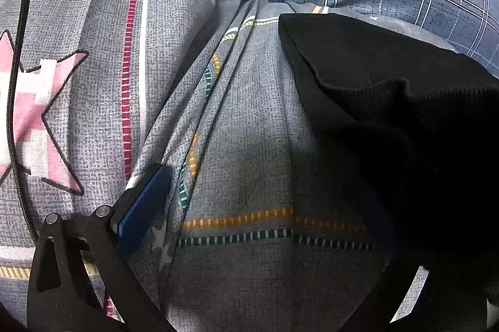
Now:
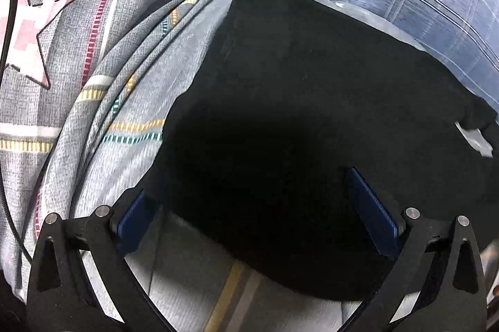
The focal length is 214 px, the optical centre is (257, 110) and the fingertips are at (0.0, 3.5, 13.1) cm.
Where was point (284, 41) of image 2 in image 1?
[363, 77]
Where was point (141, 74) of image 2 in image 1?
[202, 148]
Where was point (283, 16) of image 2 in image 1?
[344, 47]
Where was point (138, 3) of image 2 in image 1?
[175, 54]
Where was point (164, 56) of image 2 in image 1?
[225, 116]
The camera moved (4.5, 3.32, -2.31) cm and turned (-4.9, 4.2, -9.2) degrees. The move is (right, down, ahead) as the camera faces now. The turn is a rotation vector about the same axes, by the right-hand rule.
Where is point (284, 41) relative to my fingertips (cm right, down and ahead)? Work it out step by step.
In image 1: (363, 77)
Lens distortion: too large to triangulate
Depth: about 17.0 cm
Right of the camera: about 2.2 cm
Down from the camera: about -5.7 cm
From the fingertips = (right, down, depth) - fingertips = (2.2, -5.7, 17.0) - (0.0, 3.5, 13.1) = (2.2, -9.2, 3.9) cm
Would closing now pinch that exact spot? no
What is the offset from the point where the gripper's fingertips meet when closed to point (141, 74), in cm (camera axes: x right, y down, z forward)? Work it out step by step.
In image 1: (202, 148)
Lens distortion: too large to triangulate
Depth: about 14.2 cm
Right of the camera: about -8.8 cm
Down from the camera: about -2.7 cm
From the fingertips = (right, down, depth) - fingertips = (-8.8, -2.7, 14.2) - (0.0, 3.5, 13.1) = (-8.8, -6.2, 1.1) cm
Would closing now pinch that exact spot? no
